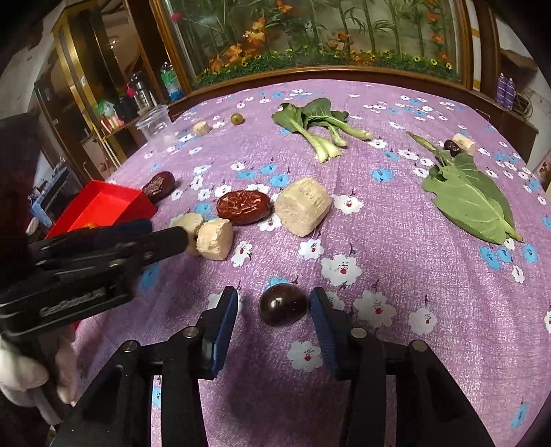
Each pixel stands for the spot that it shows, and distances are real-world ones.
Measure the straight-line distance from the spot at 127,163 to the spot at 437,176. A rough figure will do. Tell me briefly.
It's about 562 millimeters.
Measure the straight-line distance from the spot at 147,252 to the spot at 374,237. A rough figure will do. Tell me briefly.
It's about 152 millimeters.
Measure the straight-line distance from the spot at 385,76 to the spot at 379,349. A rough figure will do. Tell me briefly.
It's about 1257 millimeters.
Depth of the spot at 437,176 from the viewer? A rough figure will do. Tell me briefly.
The spot at 437,176 sits about 158 millimeters away.
